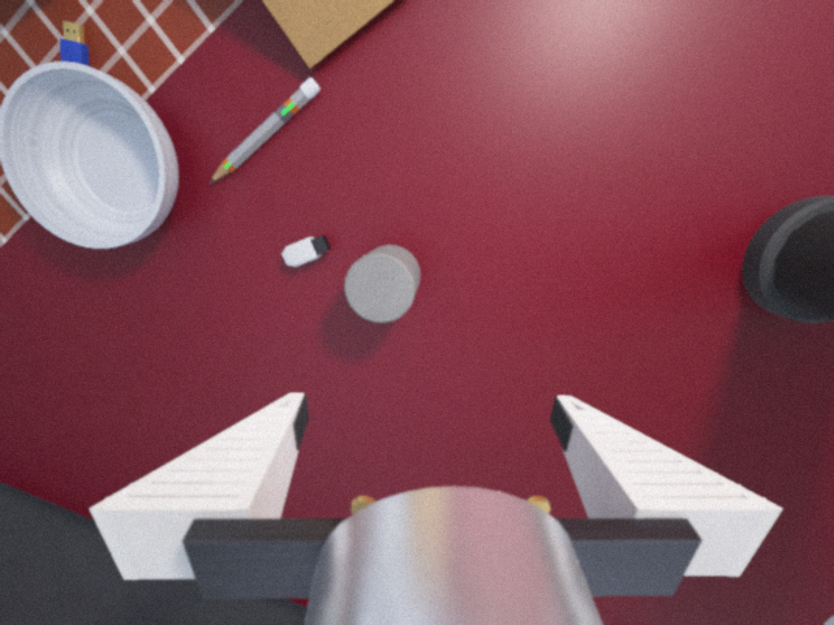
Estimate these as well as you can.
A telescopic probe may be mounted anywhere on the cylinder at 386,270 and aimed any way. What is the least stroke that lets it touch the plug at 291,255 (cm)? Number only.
2.7
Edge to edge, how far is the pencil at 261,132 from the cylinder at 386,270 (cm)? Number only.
11.3
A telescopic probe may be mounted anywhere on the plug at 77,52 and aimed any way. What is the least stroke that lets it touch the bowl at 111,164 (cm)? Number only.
1.6
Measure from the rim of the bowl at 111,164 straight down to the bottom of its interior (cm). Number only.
3.6
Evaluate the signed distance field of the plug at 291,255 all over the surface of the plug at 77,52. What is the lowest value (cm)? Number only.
19.6
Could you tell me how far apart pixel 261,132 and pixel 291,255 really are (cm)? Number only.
9.3
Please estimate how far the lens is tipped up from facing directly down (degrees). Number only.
17
